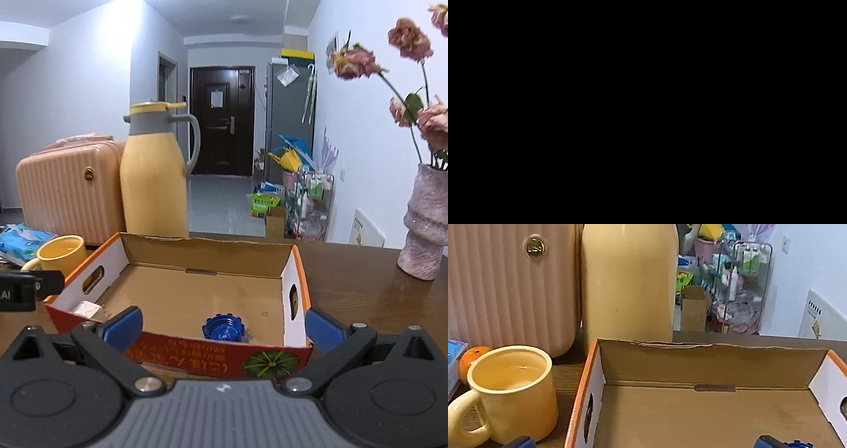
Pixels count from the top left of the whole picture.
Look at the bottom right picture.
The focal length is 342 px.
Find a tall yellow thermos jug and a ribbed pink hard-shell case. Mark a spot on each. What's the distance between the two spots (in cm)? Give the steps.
Tall yellow thermos jug: at (629, 251), depth ≈ 42.5 cm
Ribbed pink hard-shell case: at (483, 279), depth ≈ 42.2 cm
Offset across the image ≈ 20.3 cm
Depth offset = 42.5 - 42.2 = 0.3 cm
Straight-line distance = sqrt(offset across the image^2 + depth offset^2) = sqrt(20.3^2 + 0.3^2) = 20.3 cm
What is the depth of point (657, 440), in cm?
37.7
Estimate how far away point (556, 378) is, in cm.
47.1
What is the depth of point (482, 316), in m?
0.449
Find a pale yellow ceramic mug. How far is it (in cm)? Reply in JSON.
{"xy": [510, 397], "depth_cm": 31.7}
